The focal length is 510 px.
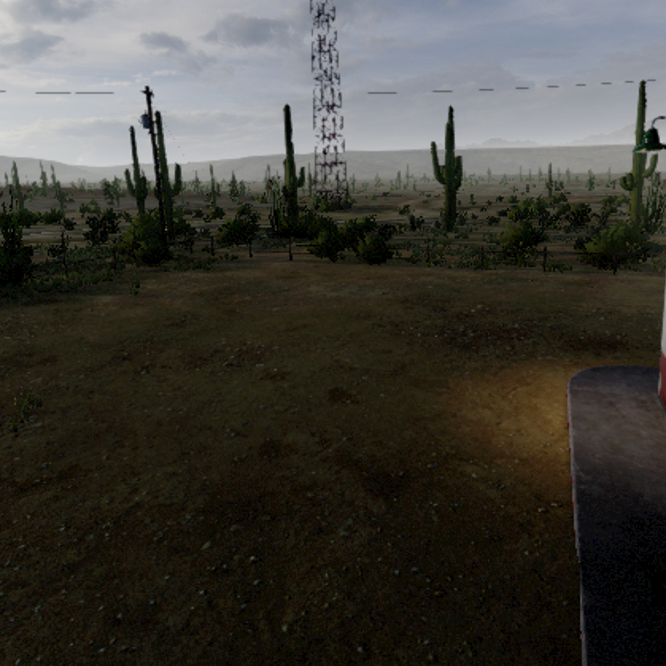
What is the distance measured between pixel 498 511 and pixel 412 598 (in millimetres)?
1624

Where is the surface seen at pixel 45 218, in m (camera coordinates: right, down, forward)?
(-37.52, -15.18, 66.56)

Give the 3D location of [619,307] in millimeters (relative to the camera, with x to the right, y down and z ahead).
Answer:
(7751, -720, 13496)

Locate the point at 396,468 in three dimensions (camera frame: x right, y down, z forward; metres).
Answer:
(0.84, 1.72, 6.83)

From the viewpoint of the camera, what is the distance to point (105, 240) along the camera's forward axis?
36.7m

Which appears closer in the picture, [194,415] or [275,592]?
[275,592]

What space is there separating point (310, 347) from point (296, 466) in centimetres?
483

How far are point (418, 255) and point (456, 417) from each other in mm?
18867

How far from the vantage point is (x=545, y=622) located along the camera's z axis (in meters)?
4.52

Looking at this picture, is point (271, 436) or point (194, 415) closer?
point (271, 436)

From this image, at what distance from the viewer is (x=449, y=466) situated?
680 cm

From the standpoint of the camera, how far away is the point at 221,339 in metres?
12.8

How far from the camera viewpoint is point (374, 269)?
22759 mm

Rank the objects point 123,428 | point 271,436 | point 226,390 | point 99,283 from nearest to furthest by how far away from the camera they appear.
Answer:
point 271,436 < point 123,428 < point 226,390 < point 99,283

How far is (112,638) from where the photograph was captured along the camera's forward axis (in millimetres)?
4637

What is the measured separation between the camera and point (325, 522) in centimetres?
590

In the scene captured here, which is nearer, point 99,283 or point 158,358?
point 158,358

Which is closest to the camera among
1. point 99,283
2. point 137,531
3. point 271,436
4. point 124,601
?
point 124,601

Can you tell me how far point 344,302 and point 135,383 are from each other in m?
7.11

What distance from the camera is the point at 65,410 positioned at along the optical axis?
916cm

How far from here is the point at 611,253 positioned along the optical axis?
1897cm

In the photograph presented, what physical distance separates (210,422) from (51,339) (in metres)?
7.44

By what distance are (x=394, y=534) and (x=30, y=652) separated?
3.34 metres
